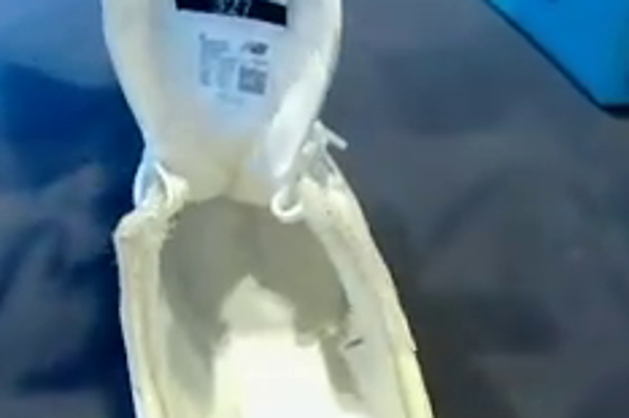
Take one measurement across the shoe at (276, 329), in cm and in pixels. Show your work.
Actual span ~ 7.3 cm
Endpoints: (127, 354), (401, 309)
Apparent span = sqrt((401 - 127)**2 + (354 - 309)**2) = 278 px
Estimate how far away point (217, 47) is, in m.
0.169
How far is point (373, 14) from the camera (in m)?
0.462
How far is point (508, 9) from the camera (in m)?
0.430
